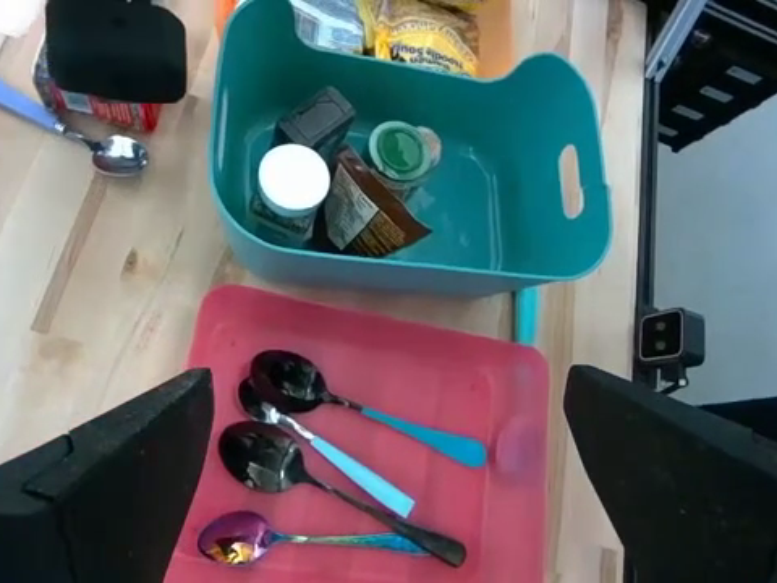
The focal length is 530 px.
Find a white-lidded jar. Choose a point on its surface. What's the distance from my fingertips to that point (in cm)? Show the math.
Where the fingertips would meet: pixel (393, 388), depth ≈ 11.0 cm
White-lidded jar: pixel (292, 193), depth ≈ 32.1 cm
Forward = object depth − fingertip depth = 32.1 − 11.0 = 21.1 cm
Right of the fingertips ≈ -4.2 cm
Down from the fingertips ≈ -8.2 cm
Total distance = √(forward² + right² + down²) = √(21.1² + (-4.2)² + (-8.2)²) = 23.0 cm
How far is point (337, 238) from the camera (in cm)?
37.6
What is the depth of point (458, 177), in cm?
48.4
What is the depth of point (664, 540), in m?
0.079
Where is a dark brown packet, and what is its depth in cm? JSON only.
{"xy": [392, 229], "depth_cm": 33.8}
